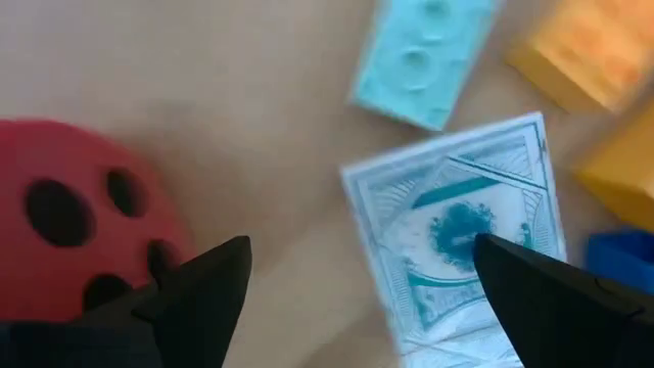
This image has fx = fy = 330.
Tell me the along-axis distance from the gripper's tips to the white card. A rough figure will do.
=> 14 mm
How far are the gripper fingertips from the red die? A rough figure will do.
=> 82 mm
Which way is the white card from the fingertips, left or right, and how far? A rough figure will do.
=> 39 mm to the right
